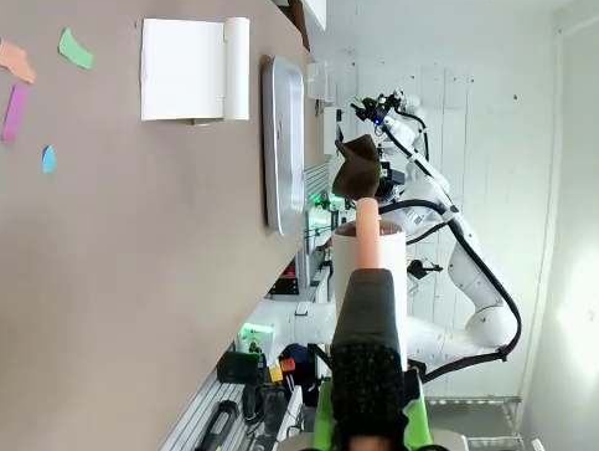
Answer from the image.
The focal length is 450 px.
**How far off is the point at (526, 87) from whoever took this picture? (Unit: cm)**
354 centimetres

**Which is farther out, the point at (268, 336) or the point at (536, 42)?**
The point at (536, 42)

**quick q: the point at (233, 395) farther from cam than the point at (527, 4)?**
No

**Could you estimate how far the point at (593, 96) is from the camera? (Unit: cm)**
282 centimetres

